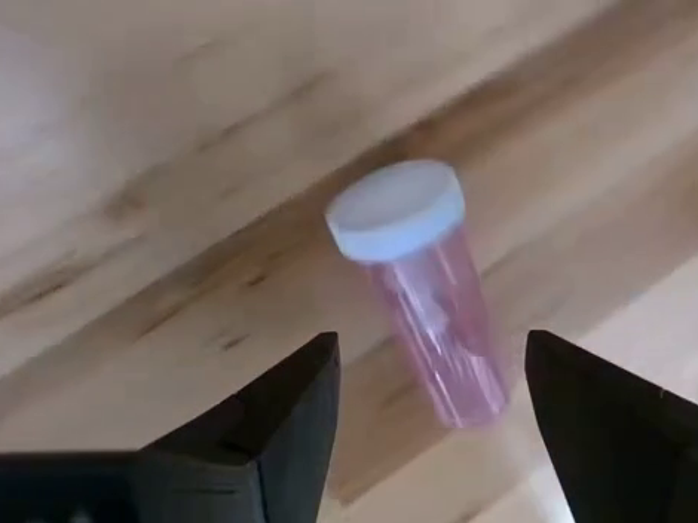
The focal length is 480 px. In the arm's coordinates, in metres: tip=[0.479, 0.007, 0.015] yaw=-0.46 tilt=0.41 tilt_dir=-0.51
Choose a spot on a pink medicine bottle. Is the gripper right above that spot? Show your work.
Pink medicine bottle: pixel (422, 303)
Going straight down, the gripper lands at: (421, 328)
Error right in the picture ≈ 0.000 m
Error up in the picture ≈ 0.007 m
Picture right, in the arm's axes = (cos(yaw), sin(yaw)) = (cos(-0.46), sin(-0.46)) = (0.896, -0.444)
Picture up, in the arm's axes = (-sin(yaw), cos(yaw)) = (0.444, 0.896)
Move = error right · picture right + error up · picture up = 0.000 · (0.896, -0.444) + 0.007 · (0.444, 0.896) = (0.003, 0.006) m
Goal = tip + move = (0.479, 0.007) + (0.003, 0.006) = (0.482, 0.013) m
Distance to move = √(0.003² + 0.006²) = 0.007 m
Lined up (within 0.02 m)? 0.007 < 0.02, so yes
